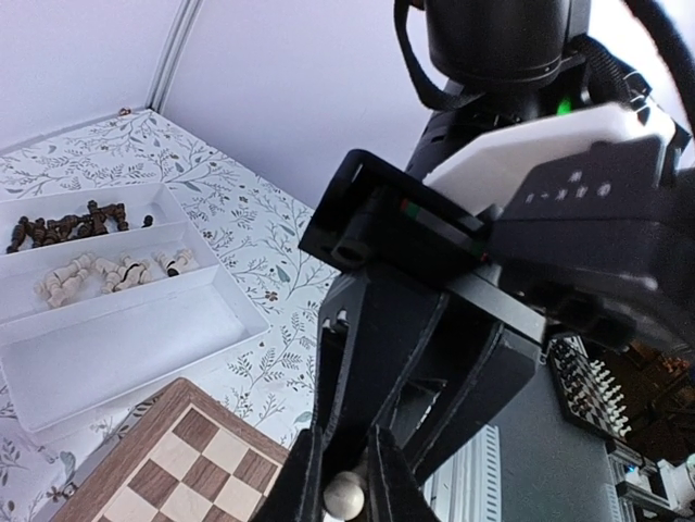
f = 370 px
The vector from the spot at pixel 67,487 to the white tray at 131,338 has a length of 15.9 cm.
Seen from the camera, the white tray at 131,338 lies at a depth of 31.6 cm.
From where the picture was taken, the spot at pixel 191,233 is about 43.2 cm away.
In camera coordinates, the spot at pixel 60,340 has a depth of 26.8 cm.
The distance from the camera to the spot at pixel 290,271 is 52.6 cm.
The spot at pixel 311,85 appears at a camera distance of 63.4 cm.
Of the two, the spot at pixel 483,481 and the spot at pixel 105,107, the farther is the spot at pixel 105,107.
